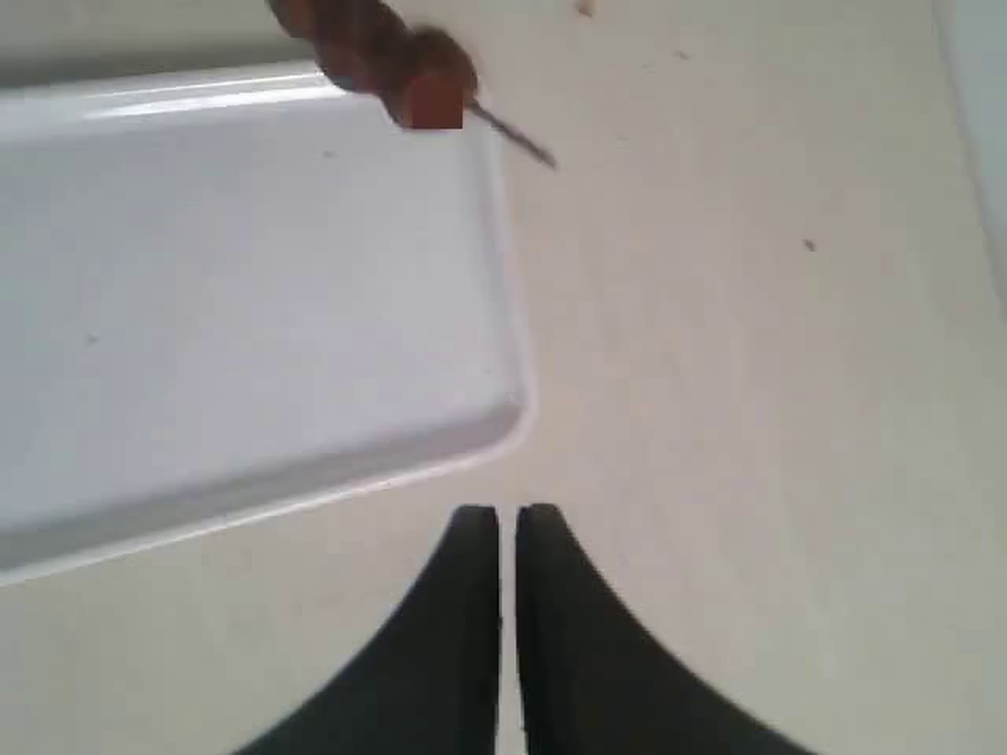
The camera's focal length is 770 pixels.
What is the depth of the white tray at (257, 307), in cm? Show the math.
Physical size ≈ 19.2 cm
Edges: (222, 71), (269, 513)
Apparent size = √((269 - 222)² + (513 - 71)²) = 444 px
Distance = focal length × physical size / apparent size = 770 × 19.2 / 444 = 33.3 cm
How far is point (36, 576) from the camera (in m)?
0.317
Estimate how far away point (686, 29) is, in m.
0.392
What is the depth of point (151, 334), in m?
0.334
